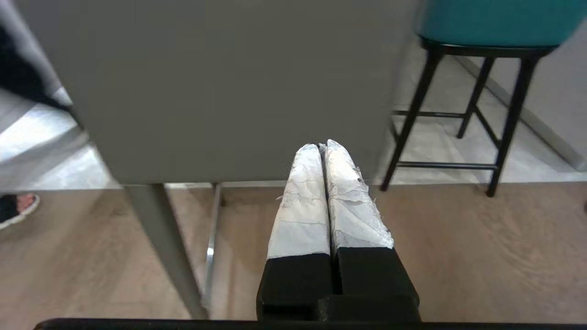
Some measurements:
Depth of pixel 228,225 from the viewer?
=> Pixel 228,225 sits about 1003 millimeters away.
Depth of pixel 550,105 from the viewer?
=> Pixel 550,105 sits about 1216 millimeters away.
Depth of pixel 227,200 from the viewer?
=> Pixel 227,200 sits about 1087 millimeters away.
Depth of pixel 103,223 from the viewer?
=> Pixel 103,223 sits about 1007 millimeters away.
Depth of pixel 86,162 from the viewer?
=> Pixel 86,162 sits about 1231 millimeters away.
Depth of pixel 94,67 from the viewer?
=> Pixel 94,67 sits about 295 millimeters away.
